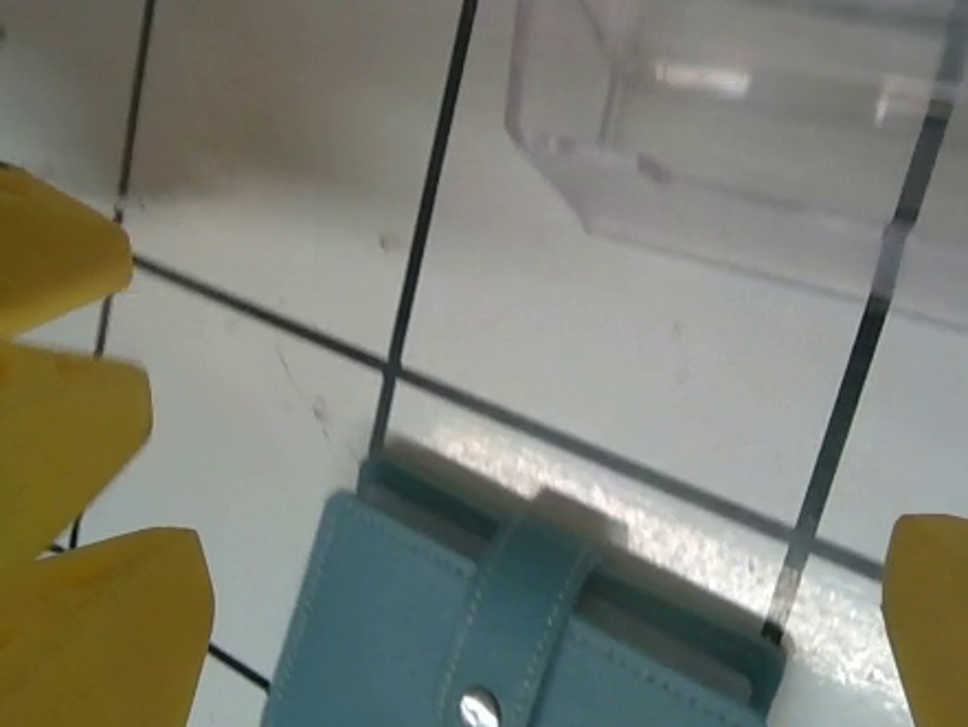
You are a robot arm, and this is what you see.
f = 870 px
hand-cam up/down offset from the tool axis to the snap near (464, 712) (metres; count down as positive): 0.095
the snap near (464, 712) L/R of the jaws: left
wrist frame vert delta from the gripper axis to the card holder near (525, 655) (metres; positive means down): 0.079
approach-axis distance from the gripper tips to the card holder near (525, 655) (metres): 0.052
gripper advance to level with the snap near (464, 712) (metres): 0.050
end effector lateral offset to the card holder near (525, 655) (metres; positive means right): -0.002
